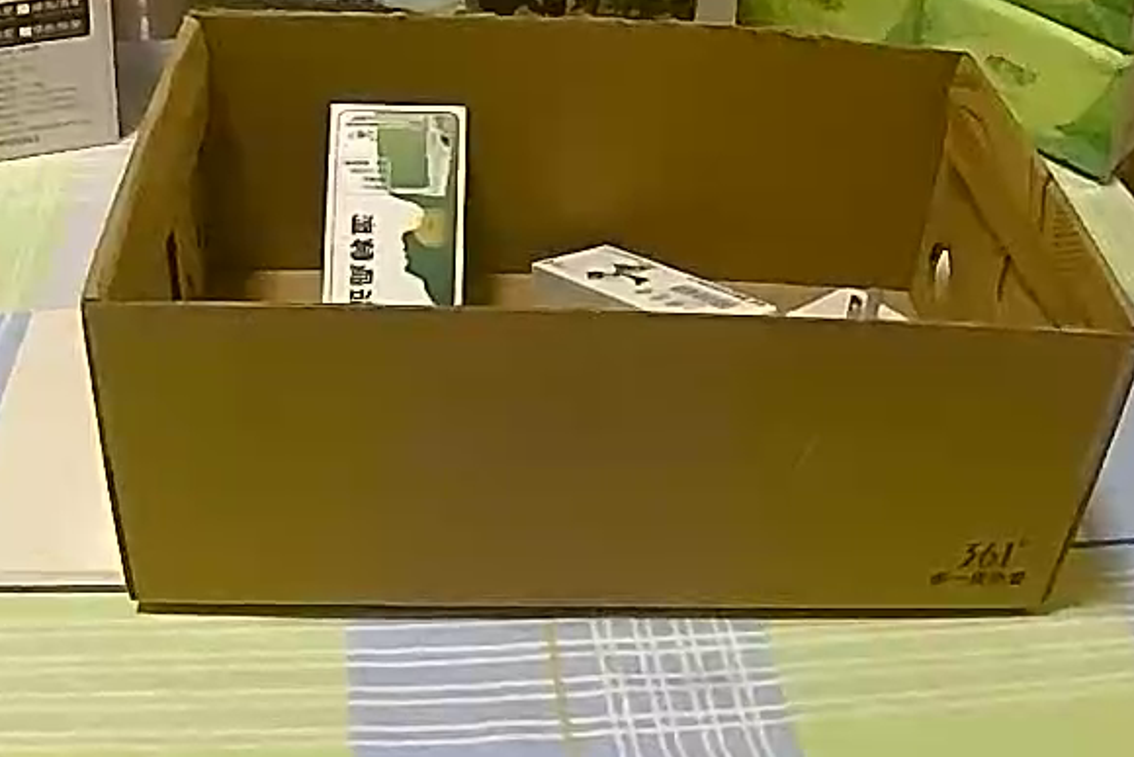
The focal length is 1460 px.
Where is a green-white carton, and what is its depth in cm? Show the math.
Pixel: (397, 202)
Edge pixels: (325, 203), (467, 207)
Size in pixels = sqrt((467 - 325)**2 + (207 - 203)**2) = 142 px
Physical size ~ 5.6 cm
Distance = focal length * physical size / size in pixels = 1460 * 5.6 / 142 = 57.6 cm
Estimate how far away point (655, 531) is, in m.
0.48
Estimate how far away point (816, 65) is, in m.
0.58
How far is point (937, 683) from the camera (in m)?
0.49
